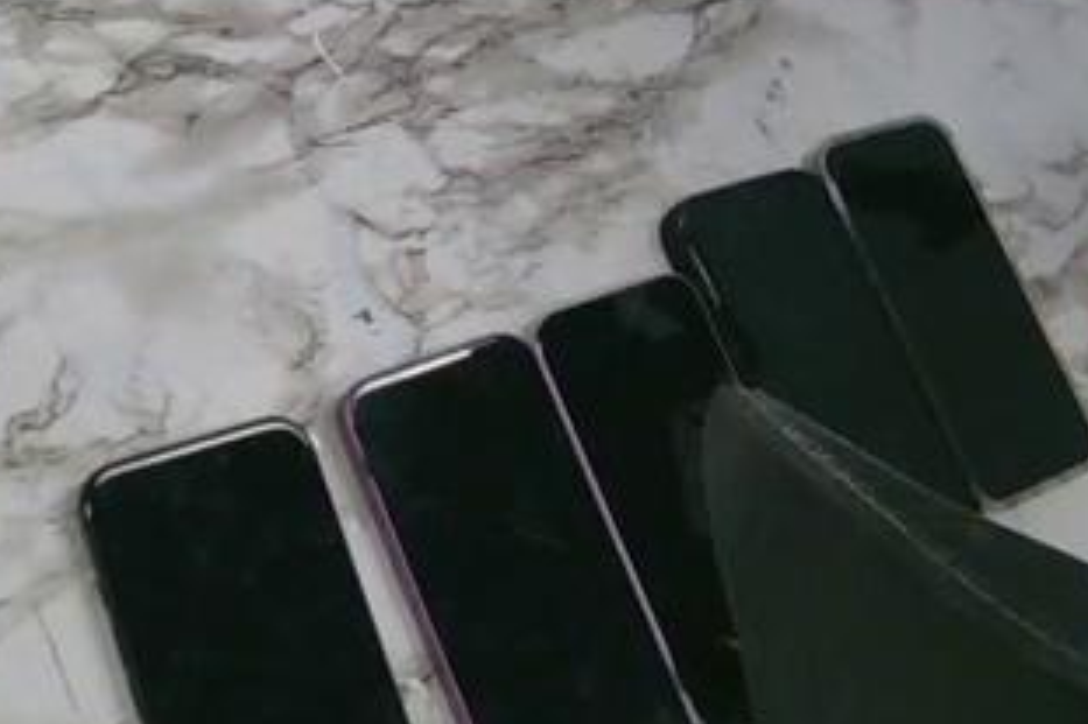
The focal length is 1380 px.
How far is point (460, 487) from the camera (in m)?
0.417
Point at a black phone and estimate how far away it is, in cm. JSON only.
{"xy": [949, 281], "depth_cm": 52.3}
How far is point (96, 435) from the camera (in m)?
0.392
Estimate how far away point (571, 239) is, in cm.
48.0
